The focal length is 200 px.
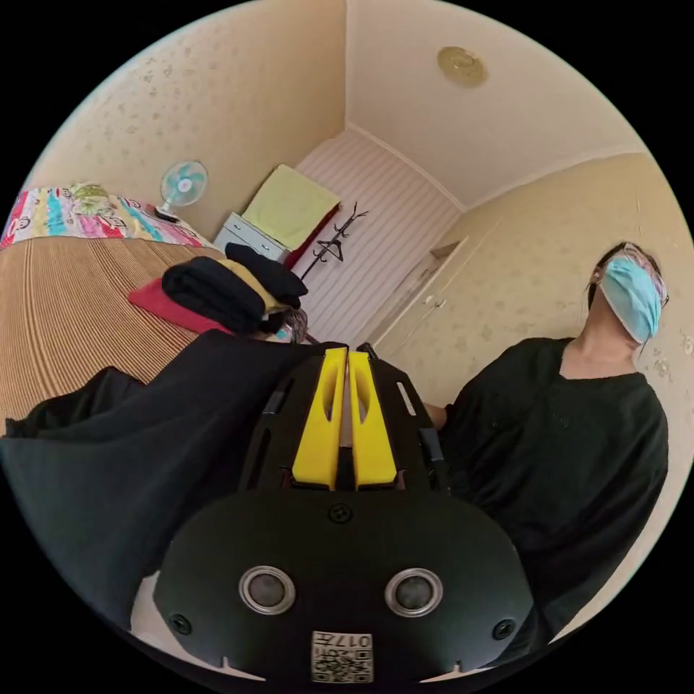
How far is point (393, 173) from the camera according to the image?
85.41 inches

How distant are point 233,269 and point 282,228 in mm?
1883

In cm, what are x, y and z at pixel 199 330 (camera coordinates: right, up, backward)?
(-44.7, 7.3, -50.9)

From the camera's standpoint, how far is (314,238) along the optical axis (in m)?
2.397

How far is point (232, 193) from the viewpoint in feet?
5.239

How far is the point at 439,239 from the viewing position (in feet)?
8.313

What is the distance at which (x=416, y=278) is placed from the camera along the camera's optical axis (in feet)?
8.685

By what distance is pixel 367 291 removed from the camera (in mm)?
2759

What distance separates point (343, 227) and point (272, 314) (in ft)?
6.358

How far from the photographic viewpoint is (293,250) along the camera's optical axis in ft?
7.299

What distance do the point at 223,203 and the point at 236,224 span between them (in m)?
0.306

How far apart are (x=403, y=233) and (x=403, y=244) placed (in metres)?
0.157

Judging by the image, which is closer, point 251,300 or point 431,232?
point 251,300

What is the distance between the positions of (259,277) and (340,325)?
218.6 centimetres

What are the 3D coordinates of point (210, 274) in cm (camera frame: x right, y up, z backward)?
(-40.2, 23.0, -47.9)

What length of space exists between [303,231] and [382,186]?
4.334 feet

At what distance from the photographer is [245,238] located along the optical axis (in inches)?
77.51

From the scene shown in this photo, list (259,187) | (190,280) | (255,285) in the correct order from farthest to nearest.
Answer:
1. (259,187)
2. (255,285)
3. (190,280)

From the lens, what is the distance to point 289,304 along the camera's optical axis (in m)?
0.932

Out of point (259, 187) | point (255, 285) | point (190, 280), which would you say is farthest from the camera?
point (259, 187)

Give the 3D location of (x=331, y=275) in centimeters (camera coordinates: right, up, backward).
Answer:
(-25.5, 106.7, -264.6)

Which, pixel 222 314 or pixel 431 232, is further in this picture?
pixel 431 232

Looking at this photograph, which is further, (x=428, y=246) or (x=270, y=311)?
(x=428, y=246)
